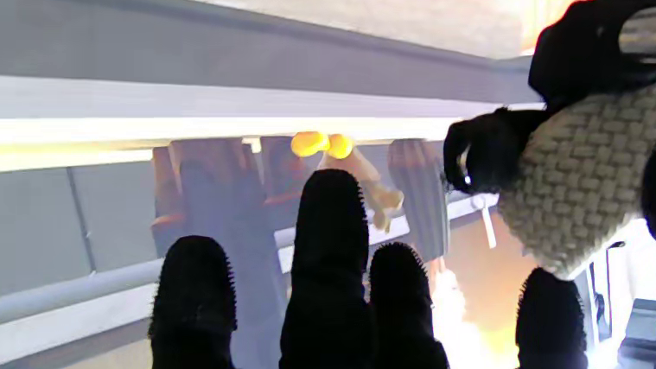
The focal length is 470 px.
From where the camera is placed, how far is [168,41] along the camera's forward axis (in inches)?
18.75

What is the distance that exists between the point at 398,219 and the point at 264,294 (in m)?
0.247

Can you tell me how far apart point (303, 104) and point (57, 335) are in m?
0.335

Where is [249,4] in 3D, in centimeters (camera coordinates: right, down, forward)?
(-7.7, -18.4, 52.3)

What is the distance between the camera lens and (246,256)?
0.491 metres

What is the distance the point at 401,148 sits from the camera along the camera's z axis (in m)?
0.698

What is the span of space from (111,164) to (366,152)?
1.048 ft

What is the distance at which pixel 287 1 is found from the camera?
1.691 ft

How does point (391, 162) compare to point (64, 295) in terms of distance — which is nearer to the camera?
point (64, 295)

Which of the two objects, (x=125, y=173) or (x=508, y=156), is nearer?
(x=508, y=156)

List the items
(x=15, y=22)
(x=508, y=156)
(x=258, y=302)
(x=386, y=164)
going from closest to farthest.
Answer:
(x=508, y=156) < (x=15, y=22) < (x=258, y=302) < (x=386, y=164)

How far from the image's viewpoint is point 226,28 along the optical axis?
1.711ft

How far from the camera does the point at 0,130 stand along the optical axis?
378mm

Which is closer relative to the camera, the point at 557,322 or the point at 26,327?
the point at 557,322

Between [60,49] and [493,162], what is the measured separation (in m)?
0.388

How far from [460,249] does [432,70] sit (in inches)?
11.88

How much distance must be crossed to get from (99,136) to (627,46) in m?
0.397

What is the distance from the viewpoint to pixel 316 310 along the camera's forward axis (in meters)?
0.103

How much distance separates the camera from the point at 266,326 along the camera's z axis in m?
0.489

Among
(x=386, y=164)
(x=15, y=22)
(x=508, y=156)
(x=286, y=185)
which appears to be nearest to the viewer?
(x=508, y=156)

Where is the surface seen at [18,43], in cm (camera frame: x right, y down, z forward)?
(-22.6, -10.3, 39.7)

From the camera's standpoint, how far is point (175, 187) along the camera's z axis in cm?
45.8

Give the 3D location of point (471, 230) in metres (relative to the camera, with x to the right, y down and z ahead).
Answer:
(0.252, 0.080, 0.796)
